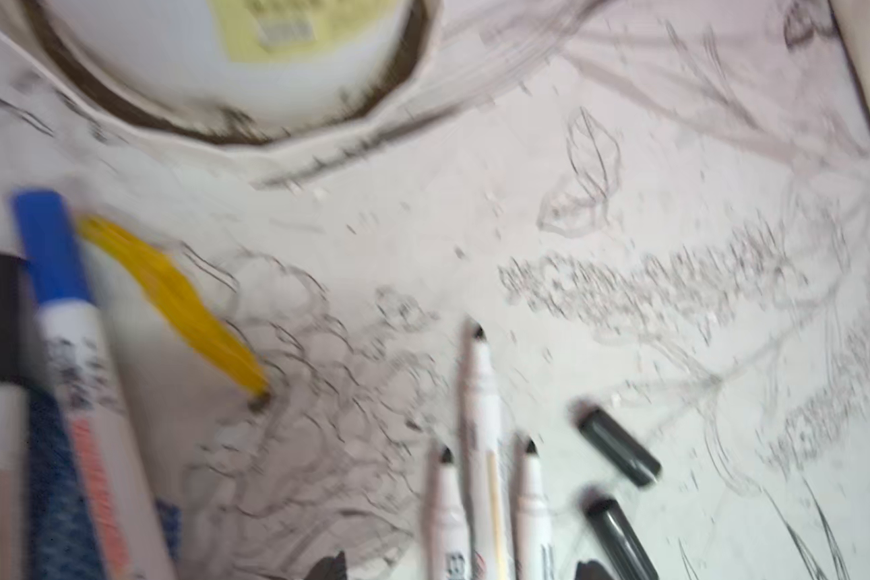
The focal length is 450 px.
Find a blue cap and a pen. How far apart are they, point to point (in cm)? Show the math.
Blue cap: at (46, 228), depth ≈ 13.4 cm
Pen: at (491, 514), depth ≈ 16.4 cm
Difference across the image ≈ 16.1 cm
Depth difference = 16.4 − 13.4 = 3.0 cm
Straight-line distance = √(difference across the image² + depth difference²) = √(16.1² + 3.0²) = 16.4 cm
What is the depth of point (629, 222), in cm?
21.9
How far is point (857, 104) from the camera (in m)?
0.289
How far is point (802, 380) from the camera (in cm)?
23.2
